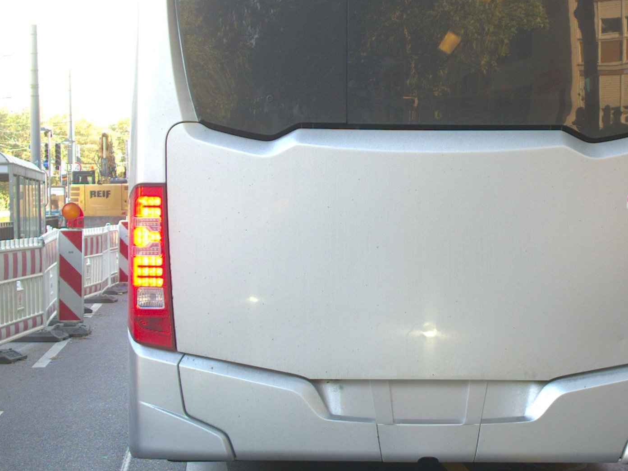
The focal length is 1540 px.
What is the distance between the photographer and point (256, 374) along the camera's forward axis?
6292mm

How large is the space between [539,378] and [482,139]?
3.27 ft

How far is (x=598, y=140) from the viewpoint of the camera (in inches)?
249

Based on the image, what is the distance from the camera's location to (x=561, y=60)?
6276 millimetres

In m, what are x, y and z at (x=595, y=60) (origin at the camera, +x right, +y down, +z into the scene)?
(1.15, -0.71, 6.29)

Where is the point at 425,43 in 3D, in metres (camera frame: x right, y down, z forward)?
(0.45, -0.77, 6.25)

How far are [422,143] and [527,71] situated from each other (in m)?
0.51

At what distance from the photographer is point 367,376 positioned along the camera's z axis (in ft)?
20.6

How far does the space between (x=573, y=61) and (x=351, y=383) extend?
1605 millimetres

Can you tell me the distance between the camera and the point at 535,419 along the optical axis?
6.26 meters

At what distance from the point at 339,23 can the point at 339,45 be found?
0.29 feet

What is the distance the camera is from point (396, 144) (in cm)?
624

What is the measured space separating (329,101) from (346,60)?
0.18 metres

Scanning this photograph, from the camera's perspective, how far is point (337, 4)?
6250 mm

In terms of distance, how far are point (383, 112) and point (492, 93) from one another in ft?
1.47

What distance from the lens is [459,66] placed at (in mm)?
6242

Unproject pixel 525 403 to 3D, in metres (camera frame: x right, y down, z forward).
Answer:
(0.86, 0.68, 6.30)

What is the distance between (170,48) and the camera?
6272mm
